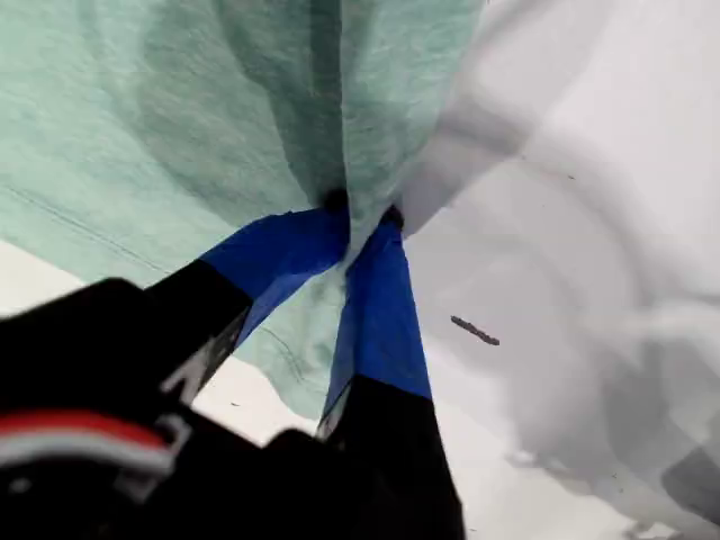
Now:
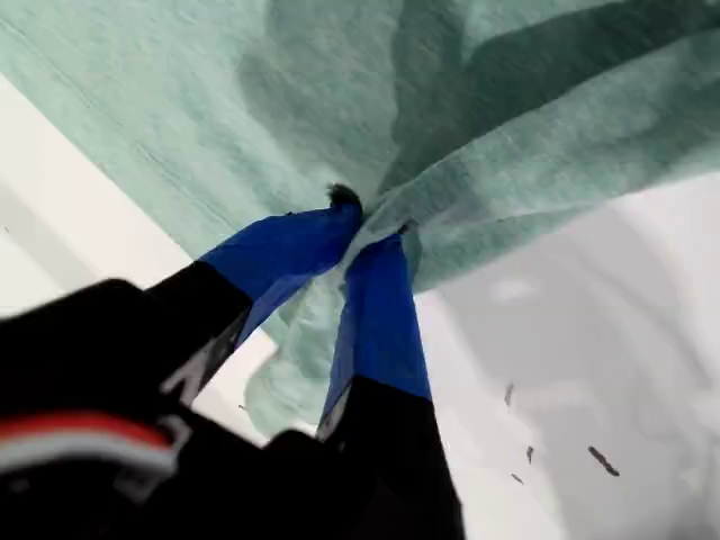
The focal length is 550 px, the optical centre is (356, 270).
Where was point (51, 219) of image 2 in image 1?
out of view
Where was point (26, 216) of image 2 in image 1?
out of view
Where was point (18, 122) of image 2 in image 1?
out of view
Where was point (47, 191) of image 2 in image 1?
out of view
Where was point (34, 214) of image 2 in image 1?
out of view
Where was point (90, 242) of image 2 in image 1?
out of view
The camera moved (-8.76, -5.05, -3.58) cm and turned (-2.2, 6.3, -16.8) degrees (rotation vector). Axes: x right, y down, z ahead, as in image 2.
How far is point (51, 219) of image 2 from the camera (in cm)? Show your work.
In image 1: out of view, so can't triangulate
Depth by eye ~ 27.1 cm
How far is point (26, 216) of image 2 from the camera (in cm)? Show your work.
In image 1: out of view, so can't triangulate
Depth by eye ~ 27.7 cm
